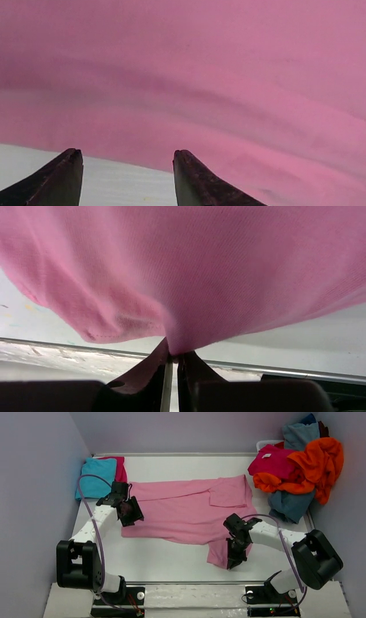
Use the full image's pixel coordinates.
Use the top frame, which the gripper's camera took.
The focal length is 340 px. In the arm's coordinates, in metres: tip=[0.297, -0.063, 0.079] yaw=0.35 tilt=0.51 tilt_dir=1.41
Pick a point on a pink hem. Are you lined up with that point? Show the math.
Pink hem: at (120, 105)
Spot straight below the gripper: (100, 96)
Gap right in the image ≈ 0.012 m
Gap up in the image ≈ -0.008 m
Image right, in the arm's axes = (cos(yaw), sin(yaw)) = (cos(0.35), sin(0.35)) = (0.939, 0.343)
Image up, in the arm's axes = (-sin(yaw), cos(yaw)) = (-0.343, 0.939)
Move = gap right × image right + gap up × image up = 0.012 × (0.939, 0.343) + (-0.008) × (-0.343, 0.939) = (0.014, -0.003) m
Target = tip + move = (0.297, -0.063) + (0.014, -0.003) = (0.311, -0.066) m
Length of the move = √(0.014² + (-0.003)²) = 0.014 m
Lined up (within 0.02 m)? 0.014 < 0.02, so yes
